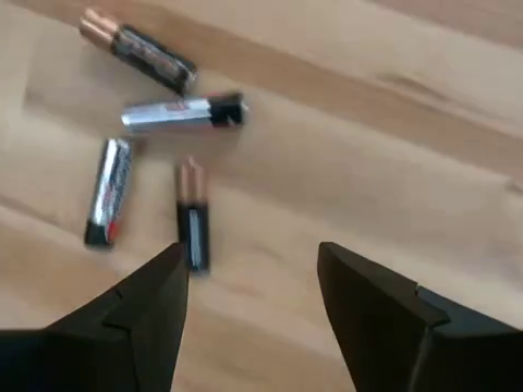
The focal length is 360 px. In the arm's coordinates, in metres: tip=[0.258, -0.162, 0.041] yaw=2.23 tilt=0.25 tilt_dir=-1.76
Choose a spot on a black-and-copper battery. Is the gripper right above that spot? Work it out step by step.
Black-and-copper battery: at (135, 48)
Going straight down, the gripper lands at: (268, 221)
Error right in the picture ~ -0.052 m
Error up in the picture ~ 0.070 m
Picture right, in the arm's axes = (cos(yaw), sin(yaw)) = (cos(2.23), sin(2.23)) = (-0.612, 0.790)
Picture up, in the arm's axes = (-sin(yaw), cos(yaw)) = (-0.790, -0.612)
Move = error right * picture right + error up * picture up = -0.052 * (-0.612, 0.790) + 0.070 * (-0.790, -0.612) = (-0.023, -0.084) m
Goal = tip + move = (0.258, -0.162) + (-0.023, -0.084) = (0.235, -0.246) m
Length of the move = sqrt((-0.023)**2 + (-0.084)**2) = 0.087 m
Lined up (within 0.02 m)? 0.087 >= 0.02, so no
